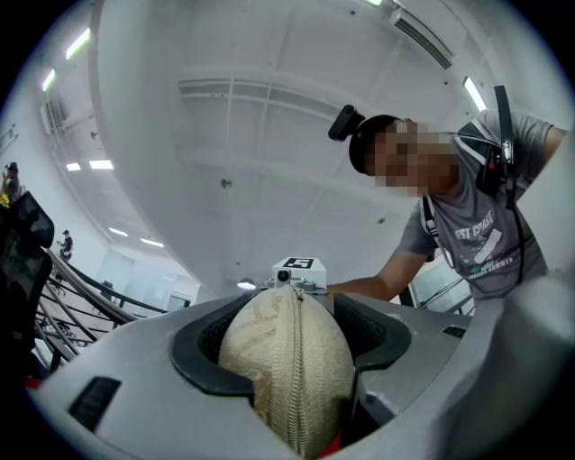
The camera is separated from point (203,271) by four hundred nine centimetres.
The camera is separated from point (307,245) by four hundred sixty-eight centimetres.
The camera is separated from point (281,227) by four hundred eight centimetres.
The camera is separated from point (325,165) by two hundred sixty-six centimetres.
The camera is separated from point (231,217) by three hundred sixty-six centimetres.
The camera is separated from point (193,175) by two hundred sixty-four centimetres.
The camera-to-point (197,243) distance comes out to three hundred fifty centimetres.
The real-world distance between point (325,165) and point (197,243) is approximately three hundred eighty-seven centimetres.
